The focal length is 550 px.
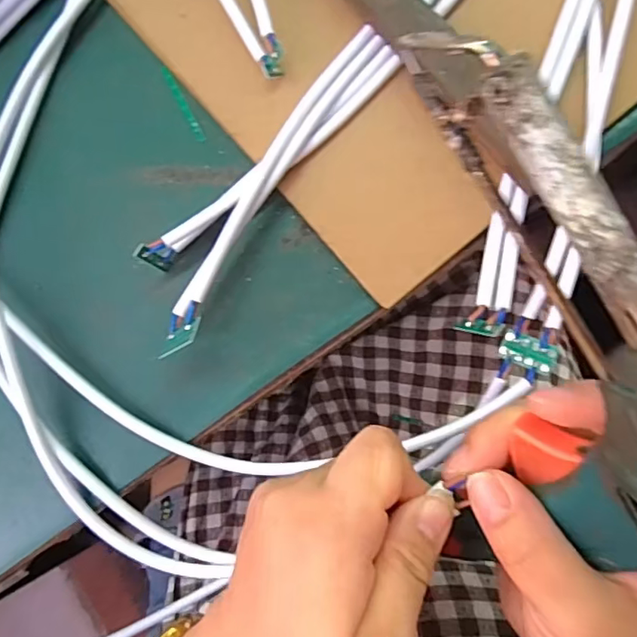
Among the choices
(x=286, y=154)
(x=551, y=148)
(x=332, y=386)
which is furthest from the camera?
(x=332, y=386)

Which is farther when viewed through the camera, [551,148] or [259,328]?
[259,328]

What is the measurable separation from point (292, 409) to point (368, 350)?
8.2cm

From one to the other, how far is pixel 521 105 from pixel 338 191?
0.14 m

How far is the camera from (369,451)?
193mm

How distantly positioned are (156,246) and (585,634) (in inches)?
9.08

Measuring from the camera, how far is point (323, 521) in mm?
183

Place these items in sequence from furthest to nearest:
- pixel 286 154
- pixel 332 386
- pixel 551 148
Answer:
pixel 332 386, pixel 286 154, pixel 551 148

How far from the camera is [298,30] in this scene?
0.29 meters

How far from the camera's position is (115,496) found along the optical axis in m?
0.27

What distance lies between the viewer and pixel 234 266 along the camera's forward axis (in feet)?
0.92

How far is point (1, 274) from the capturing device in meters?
0.28

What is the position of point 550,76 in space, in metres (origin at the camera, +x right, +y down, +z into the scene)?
(0.106, -0.111, 0.269)

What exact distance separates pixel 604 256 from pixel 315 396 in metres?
0.28

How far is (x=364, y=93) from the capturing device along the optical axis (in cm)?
27.6

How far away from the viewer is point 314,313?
0.27 meters

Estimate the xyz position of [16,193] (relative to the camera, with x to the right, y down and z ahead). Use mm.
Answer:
(-166, -68, 292)

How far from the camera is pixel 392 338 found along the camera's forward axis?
411 millimetres

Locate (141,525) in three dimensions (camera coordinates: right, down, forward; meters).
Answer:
(-0.089, 0.104, 0.267)

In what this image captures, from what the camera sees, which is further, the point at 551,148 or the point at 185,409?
the point at 185,409

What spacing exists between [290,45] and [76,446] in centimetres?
23.4

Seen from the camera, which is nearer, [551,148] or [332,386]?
[551,148]

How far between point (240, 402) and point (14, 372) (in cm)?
10.9
